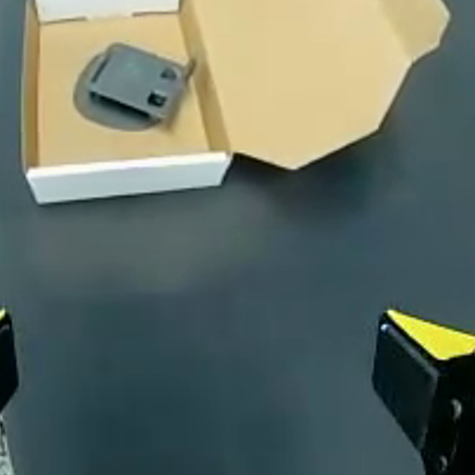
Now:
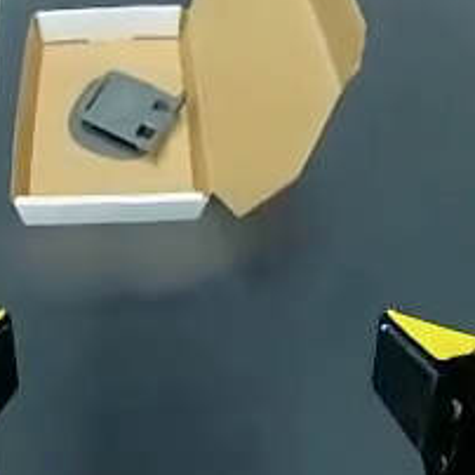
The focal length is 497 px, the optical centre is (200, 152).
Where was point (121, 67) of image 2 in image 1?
[123, 39]
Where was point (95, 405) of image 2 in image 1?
[123, 389]
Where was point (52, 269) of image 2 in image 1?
[68, 248]
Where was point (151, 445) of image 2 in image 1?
[187, 428]
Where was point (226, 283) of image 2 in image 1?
[252, 248]
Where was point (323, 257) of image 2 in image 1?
[349, 215]
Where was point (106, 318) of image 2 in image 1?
[129, 295]
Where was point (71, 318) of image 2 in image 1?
[91, 298]
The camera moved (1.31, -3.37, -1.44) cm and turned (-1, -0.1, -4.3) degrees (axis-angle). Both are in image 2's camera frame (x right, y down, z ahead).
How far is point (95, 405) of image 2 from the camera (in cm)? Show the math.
Same point in image 1: (123, 389)
Lens distortion: too large to triangulate
Depth by eye ≈ 31.5 cm
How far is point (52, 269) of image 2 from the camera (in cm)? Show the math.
Same point in image 1: (68, 248)
Lens distortion: too large to triangulate
Depth by eye ≈ 36.3 cm
